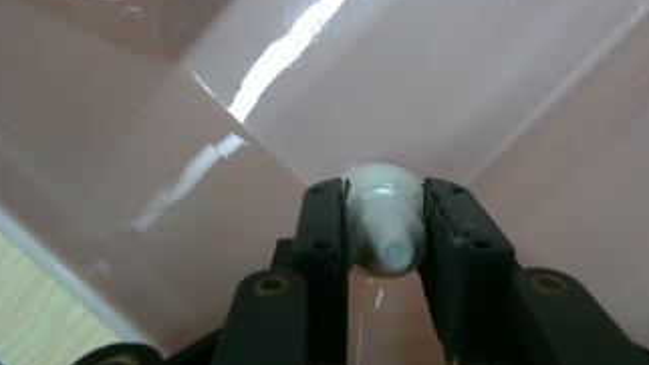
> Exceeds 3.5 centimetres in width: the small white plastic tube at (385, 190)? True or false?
false
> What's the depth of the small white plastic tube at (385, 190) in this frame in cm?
10.6
